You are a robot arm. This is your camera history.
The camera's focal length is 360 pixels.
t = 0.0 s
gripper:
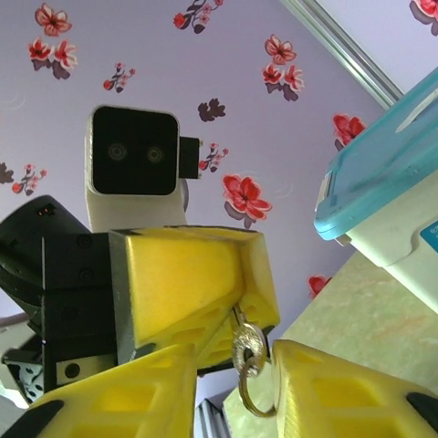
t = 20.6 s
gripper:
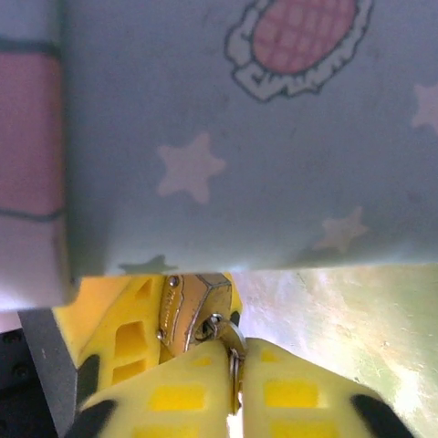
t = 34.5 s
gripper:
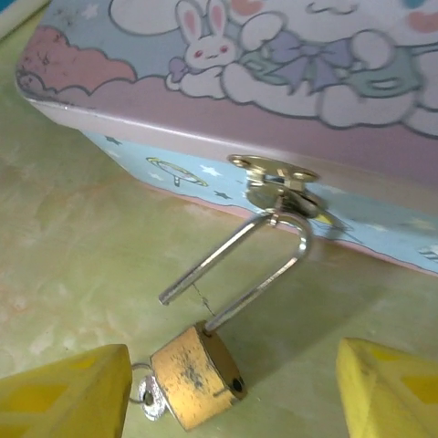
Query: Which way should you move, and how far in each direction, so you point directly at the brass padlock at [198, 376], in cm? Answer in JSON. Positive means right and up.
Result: {"right_cm": -1.2, "up_cm": -2.8}
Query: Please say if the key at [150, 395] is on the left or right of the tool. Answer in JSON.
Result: {"answer": "left"}
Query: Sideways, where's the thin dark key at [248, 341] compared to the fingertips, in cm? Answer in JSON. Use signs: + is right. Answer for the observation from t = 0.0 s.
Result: {"right_cm": 0.4}
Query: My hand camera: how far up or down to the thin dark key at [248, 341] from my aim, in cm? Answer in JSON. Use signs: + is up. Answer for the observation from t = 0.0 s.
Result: {"up_cm": 0.3}
